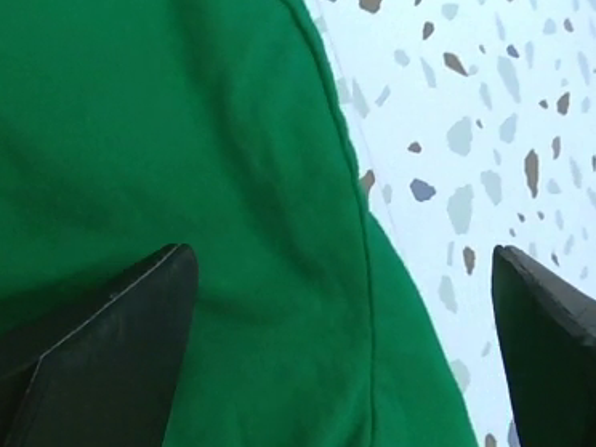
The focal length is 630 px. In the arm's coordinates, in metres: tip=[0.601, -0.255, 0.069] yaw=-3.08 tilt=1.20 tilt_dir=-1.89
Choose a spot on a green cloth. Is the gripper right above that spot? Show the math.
Green cloth: pixel (93, 82)
Where the gripper would land: (242, 259)
Gap right in the picture: about -0.048 m
Gap up in the picture: about 0.041 m
Picture right, in the arm's axes = (cos(yaw), sin(yaw)) = (cos(-3.08), sin(-3.08)) = (-0.998, -0.062)
Picture up, in the arm's axes = (-sin(yaw), cos(yaw)) = (0.062, -0.998)
Move = gap right * picture right + gap up * picture up = -0.048 * (-0.998, -0.062) + 0.041 * (0.062, -0.998) = (0.050, -0.038) m
New position = tip + move = (0.601, -0.255) + (0.050, -0.038) = (0.651, -0.293) m
Distance to move = sqrt(0.050^2 + (-0.038)^2) = 0.063 m
Lined up (within 0.02 m)? 0.063 >= 0.02, so no
